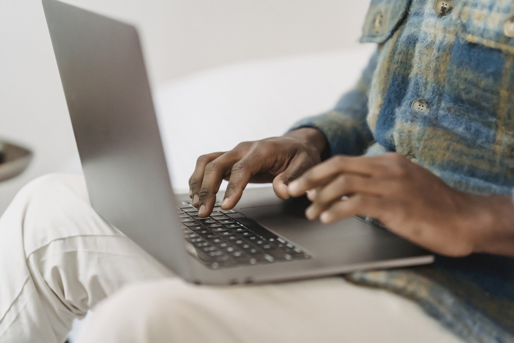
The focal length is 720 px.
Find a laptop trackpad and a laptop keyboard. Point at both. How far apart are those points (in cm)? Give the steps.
Laptop trackpad: at (305, 227), depth ≈ 77.3 cm
Laptop keyboard: at (233, 239), depth ≈ 73.2 cm
Offset across the image ≈ 7.7 cm
Depth offset = 77.3 - 73.2 = 4.1 cm
Total distance = √(offset across the image² + depth offset²) = √(7.7² + 4.1²) = 8.7 cm
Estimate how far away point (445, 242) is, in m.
0.68
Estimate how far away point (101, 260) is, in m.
0.83
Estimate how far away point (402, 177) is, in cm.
67.9
